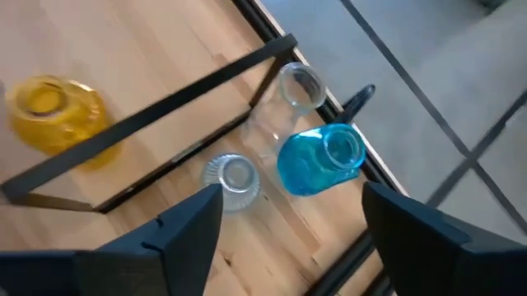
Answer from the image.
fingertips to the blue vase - 6 inches
